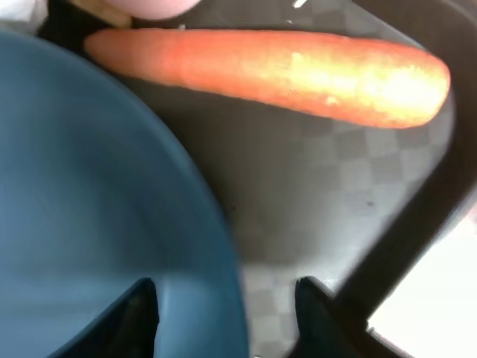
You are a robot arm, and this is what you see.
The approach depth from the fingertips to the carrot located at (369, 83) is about 0.039 m.
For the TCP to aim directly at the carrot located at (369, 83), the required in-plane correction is 0.048 m right and 0.054 m up.
